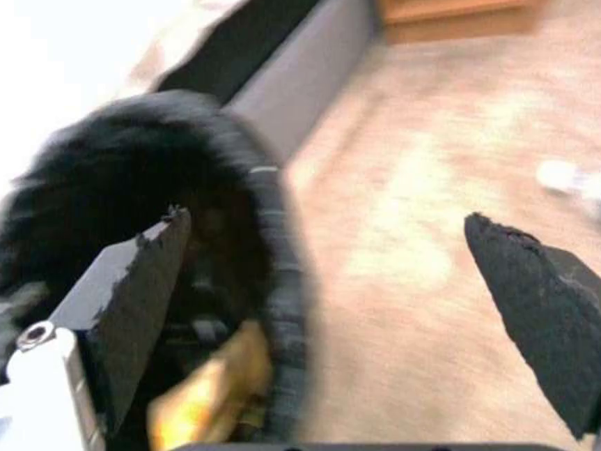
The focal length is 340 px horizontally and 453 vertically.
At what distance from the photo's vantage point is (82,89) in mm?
520

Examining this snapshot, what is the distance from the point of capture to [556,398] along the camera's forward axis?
0.088m

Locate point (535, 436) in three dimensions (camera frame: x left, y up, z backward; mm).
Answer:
(-264, -178, -381)

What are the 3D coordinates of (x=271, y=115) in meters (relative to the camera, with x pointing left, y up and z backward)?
(0.068, 0.197, -0.811)

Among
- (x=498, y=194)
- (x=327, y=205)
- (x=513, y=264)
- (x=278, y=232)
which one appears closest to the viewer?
(x=513, y=264)

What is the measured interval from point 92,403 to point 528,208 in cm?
62.9

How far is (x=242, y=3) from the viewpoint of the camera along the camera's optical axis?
745 millimetres

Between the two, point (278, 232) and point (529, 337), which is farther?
point (278, 232)

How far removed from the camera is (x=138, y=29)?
1.796ft

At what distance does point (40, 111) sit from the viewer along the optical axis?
50.2 cm

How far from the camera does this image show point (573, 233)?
19.32 inches

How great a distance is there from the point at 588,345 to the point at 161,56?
644 mm

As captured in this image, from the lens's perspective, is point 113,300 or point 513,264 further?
point 513,264

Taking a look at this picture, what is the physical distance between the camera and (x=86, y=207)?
0.284 metres

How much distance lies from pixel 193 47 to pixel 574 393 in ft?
2.186

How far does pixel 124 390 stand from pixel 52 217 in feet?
0.813

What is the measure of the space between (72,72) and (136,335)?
55.6 centimetres

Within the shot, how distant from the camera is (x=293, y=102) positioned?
2.763 feet

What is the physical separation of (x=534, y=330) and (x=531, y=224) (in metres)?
0.527

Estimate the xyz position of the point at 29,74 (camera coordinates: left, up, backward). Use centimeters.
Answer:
(39.3, 16.4, -48.7)

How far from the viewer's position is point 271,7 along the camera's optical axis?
2.620 ft

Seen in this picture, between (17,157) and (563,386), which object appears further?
(17,157)

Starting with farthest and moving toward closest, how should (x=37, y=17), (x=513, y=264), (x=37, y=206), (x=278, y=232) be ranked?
(x=37, y=17) > (x=37, y=206) > (x=278, y=232) > (x=513, y=264)
